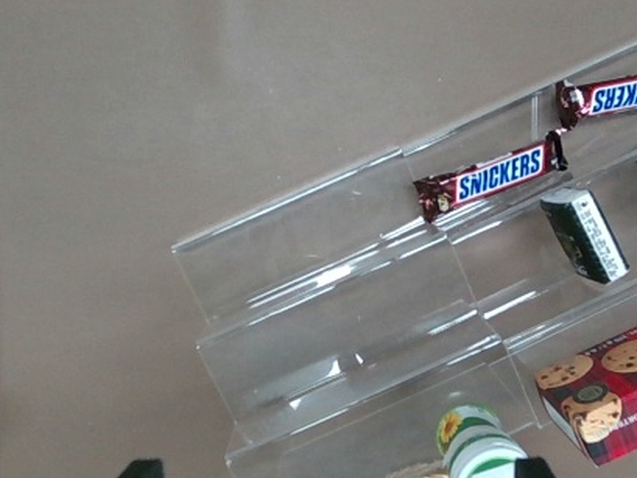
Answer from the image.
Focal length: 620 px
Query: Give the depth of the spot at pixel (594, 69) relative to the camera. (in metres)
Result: About 0.55 m from the camera.
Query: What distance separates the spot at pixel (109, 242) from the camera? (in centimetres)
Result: 59 cm or so.
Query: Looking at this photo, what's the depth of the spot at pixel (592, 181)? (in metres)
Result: Looks like 0.56 m.
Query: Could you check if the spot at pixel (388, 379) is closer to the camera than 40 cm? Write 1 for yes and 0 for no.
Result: 0
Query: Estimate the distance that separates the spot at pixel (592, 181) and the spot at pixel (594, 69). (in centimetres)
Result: I'd say 10 cm.
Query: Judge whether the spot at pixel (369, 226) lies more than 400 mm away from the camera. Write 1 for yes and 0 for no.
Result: 1
